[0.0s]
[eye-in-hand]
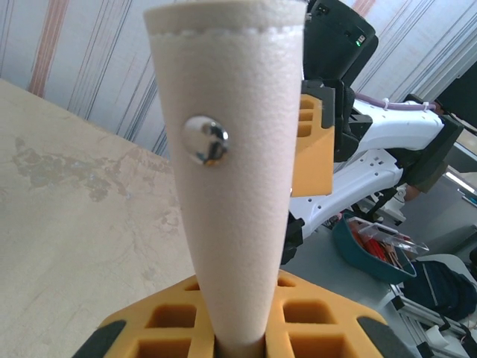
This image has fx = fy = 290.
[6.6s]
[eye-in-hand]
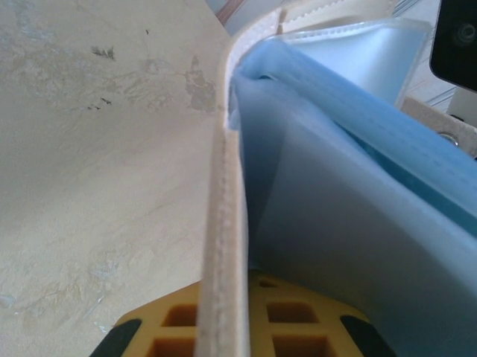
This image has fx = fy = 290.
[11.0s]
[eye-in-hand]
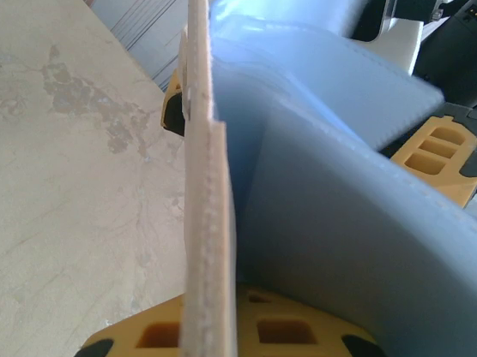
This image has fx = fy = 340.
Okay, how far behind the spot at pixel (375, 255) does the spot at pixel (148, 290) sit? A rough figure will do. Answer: ~13in
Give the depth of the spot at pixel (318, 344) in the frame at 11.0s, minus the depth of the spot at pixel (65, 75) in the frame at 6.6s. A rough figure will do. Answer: -10in
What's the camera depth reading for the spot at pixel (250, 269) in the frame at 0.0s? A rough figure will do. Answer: ~2in
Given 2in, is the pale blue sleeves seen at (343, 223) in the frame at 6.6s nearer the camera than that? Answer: no
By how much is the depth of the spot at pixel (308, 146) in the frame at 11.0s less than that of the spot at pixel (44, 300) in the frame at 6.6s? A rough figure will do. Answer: 6in
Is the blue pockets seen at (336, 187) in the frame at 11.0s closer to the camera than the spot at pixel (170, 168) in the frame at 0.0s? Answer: yes
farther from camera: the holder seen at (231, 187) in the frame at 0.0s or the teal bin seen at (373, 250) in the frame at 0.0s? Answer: the teal bin
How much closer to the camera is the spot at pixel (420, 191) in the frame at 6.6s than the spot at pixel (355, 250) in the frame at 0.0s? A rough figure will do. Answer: 27in
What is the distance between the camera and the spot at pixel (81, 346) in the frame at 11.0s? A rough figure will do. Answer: ~12in
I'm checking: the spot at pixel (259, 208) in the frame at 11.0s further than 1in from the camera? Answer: yes
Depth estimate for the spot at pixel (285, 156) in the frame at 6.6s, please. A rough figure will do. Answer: ~3in
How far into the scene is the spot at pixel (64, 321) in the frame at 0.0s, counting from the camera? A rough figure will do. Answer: ~12in
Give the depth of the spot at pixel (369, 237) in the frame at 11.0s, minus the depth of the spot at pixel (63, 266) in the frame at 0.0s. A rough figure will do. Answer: -12in
